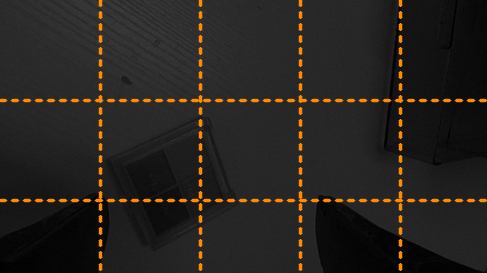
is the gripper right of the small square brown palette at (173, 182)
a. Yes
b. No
a
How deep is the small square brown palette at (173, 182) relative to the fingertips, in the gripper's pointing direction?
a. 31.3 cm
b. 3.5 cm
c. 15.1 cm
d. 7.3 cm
d
